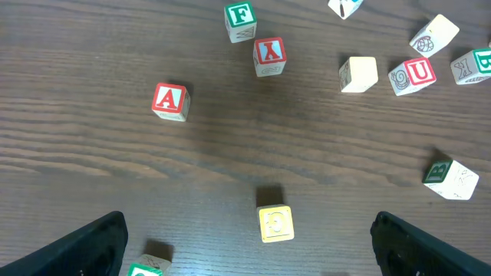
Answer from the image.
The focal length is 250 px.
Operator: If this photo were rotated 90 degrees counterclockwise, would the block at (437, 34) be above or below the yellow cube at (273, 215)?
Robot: above
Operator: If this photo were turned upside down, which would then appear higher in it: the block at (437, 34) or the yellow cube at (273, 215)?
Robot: the yellow cube
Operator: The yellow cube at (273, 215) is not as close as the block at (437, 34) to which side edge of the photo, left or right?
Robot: right
